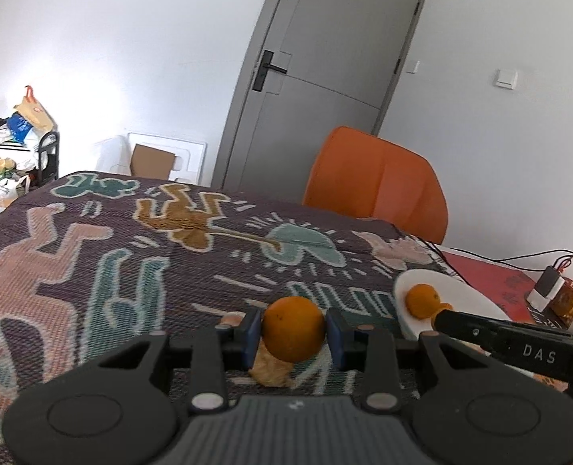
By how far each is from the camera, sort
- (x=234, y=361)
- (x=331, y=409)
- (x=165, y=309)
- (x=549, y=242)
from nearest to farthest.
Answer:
(x=331, y=409) < (x=234, y=361) < (x=165, y=309) < (x=549, y=242)

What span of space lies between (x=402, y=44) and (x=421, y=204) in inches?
50.53

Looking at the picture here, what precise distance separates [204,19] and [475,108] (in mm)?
1390

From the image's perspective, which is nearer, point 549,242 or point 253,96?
point 549,242

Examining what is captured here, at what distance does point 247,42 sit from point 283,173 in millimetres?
800

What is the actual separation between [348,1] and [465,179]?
119.9 cm

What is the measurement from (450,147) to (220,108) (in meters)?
1.180

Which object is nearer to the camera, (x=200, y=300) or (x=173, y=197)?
(x=200, y=300)

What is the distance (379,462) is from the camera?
0.128ft

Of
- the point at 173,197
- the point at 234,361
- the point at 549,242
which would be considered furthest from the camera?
the point at 549,242

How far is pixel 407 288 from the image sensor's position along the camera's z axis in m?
0.322

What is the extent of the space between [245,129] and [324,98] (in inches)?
18.91

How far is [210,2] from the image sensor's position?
3.909ft

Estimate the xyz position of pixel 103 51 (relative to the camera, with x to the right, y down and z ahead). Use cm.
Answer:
(-101.1, -100.4, 117.9)

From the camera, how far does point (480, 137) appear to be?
978mm

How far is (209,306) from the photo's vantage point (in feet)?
0.820

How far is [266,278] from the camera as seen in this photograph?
310 mm

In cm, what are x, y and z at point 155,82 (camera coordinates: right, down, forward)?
(-71.2, -81.4, 135.1)

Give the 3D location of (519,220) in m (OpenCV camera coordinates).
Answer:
(0.789, -0.051, 0.781)

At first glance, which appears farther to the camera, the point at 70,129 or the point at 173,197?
the point at 70,129

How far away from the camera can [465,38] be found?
102.1 cm

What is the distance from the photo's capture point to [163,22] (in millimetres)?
1194

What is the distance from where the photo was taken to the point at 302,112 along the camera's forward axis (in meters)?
1.600
